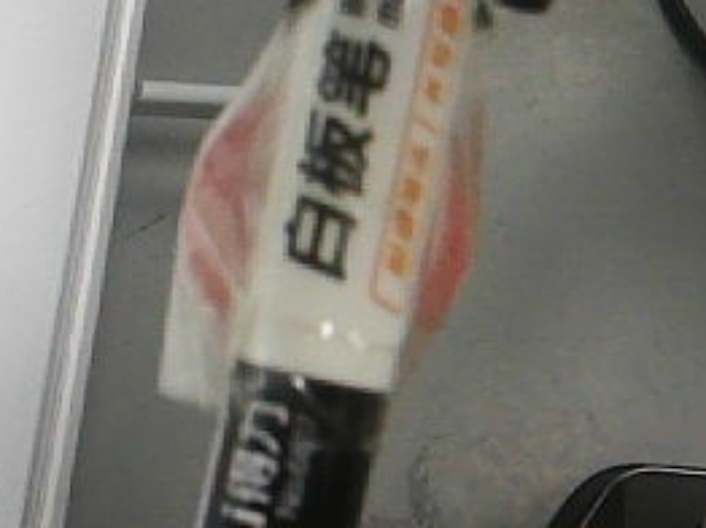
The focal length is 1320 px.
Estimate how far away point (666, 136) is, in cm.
125.6
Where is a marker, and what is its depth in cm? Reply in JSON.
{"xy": [373, 87], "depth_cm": 11.9}
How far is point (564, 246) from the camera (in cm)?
121.4
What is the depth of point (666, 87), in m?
1.275
